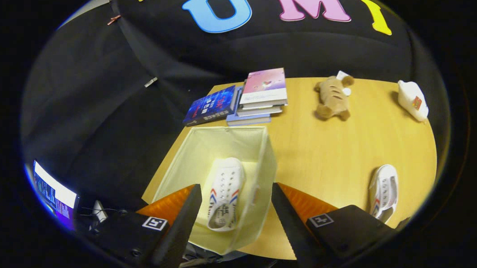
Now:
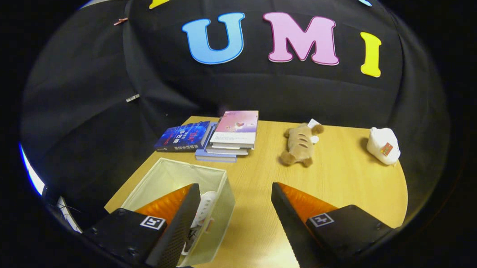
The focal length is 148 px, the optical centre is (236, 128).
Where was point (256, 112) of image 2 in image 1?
[281, 69]
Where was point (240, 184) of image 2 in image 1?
[280, 144]
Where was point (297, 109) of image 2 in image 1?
[321, 64]
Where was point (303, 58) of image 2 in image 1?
[315, 16]
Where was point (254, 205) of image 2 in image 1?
[296, 168]
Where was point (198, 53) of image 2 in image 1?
[206, 25]
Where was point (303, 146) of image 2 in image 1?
[337, 98]
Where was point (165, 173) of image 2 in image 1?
[199, 144]
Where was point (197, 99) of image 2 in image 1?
[217, 67]
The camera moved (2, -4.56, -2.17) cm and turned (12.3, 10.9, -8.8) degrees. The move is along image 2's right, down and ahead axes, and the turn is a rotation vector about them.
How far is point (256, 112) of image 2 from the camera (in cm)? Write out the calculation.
Same point in image 1: (281, 69)
Lens distortion: too large to triangulate
Depth ≈ 68.0 cm
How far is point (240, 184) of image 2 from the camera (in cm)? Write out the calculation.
Same point in image 1: (280, 144)
Lens distortion: too large to triangulate
Depth ≈ 44.7 cm
